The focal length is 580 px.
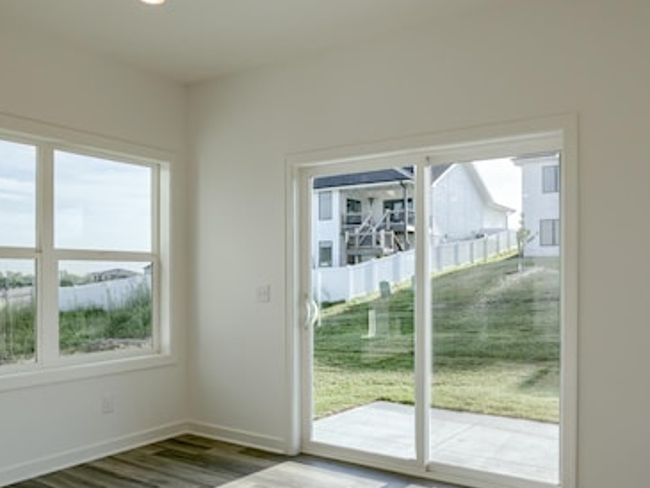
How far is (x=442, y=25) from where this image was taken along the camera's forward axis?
137 inches

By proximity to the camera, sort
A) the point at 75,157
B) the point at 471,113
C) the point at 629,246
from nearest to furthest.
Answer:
the point at 629,246
the point at 471,113
the point at 75,157

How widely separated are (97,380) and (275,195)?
179cm

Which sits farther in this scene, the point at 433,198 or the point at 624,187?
the point at 433,198

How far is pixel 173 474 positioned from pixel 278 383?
3.02 ft

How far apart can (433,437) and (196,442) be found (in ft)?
6.06

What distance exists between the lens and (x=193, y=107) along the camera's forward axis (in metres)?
4.66

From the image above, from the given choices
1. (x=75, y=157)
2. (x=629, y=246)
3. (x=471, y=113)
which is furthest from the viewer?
(x=75, y=157)

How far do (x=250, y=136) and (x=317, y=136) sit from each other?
2.01 ft

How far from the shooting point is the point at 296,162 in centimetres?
407

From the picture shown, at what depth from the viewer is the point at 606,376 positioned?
9.35ft

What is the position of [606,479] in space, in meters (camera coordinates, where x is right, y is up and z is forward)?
(1.44, -1.21, 2.81)

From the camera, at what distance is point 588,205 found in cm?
295

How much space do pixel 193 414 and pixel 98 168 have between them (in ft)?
6.60

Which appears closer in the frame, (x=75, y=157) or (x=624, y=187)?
(x=624, y=187)

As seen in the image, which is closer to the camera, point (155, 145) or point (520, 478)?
point (520, 478)

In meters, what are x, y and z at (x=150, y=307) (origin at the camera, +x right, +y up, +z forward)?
(-1.36, -0.50, 4.52)

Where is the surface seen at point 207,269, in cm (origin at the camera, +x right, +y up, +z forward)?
(-91, -21, 453)

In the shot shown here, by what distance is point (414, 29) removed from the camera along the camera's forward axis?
3.59 meters

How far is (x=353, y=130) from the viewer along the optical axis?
382cm

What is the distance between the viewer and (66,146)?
3996 millimetres

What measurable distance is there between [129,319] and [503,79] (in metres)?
3.10

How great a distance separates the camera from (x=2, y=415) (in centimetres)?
349
